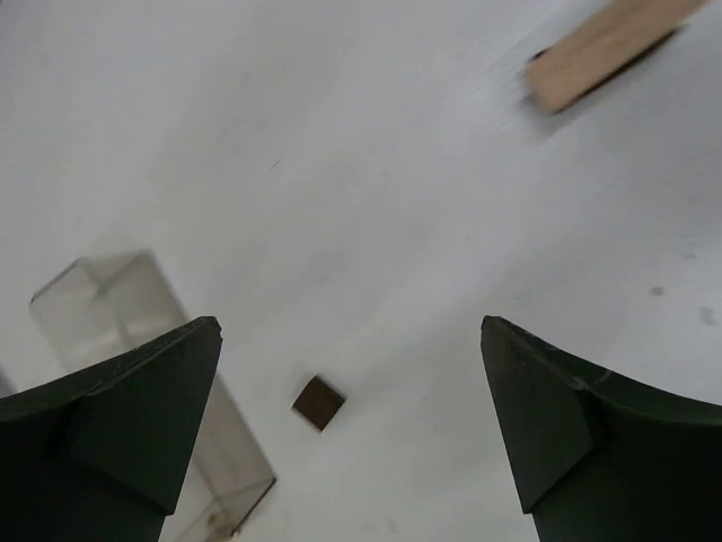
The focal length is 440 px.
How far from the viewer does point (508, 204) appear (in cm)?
26.6

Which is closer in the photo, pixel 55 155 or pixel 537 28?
pixel 537 28

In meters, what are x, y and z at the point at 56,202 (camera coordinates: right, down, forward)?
(-0.275, -0.067, 0.391)

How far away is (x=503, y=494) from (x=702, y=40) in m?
0.290

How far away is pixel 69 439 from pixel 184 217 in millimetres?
296

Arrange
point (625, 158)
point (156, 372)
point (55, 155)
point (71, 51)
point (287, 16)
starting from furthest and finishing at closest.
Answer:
point (55, 155) → point (71, 51) → point (287, 16) → point (625, 158) → point (156, 372)

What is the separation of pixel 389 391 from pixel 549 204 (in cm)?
16.5

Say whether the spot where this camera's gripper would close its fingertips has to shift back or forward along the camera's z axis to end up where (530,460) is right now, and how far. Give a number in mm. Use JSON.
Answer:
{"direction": "back", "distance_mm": 43}

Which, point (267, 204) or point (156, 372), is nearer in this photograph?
point (156, 372)

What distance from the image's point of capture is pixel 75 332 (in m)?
0.359

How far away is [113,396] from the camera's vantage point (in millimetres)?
89

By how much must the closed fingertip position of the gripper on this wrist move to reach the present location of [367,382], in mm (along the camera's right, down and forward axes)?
(8, 60, 172)

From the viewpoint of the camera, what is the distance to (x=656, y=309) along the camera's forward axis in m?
0.250

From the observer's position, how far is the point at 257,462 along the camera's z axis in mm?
361

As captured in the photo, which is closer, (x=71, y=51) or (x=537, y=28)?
(x=537, y=28)

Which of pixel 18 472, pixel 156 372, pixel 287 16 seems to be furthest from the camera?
pixel 287 16

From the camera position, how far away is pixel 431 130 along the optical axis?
0.272 m

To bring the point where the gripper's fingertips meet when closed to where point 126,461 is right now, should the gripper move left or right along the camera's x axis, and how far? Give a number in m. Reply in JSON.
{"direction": "left", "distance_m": 0.045}

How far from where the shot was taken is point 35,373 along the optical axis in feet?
1.477

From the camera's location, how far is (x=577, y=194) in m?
0.252

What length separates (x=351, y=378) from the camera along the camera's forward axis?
0.325 metres

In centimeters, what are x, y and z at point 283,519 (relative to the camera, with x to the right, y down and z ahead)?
(-6.9, 20.7, 37.5)

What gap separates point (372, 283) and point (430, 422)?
106 mm

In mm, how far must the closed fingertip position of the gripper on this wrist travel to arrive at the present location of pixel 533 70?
156

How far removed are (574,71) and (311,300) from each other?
0.214 meters

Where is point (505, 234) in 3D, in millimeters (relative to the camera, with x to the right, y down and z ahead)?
(87, -26, 269)

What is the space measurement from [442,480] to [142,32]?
39.8cm
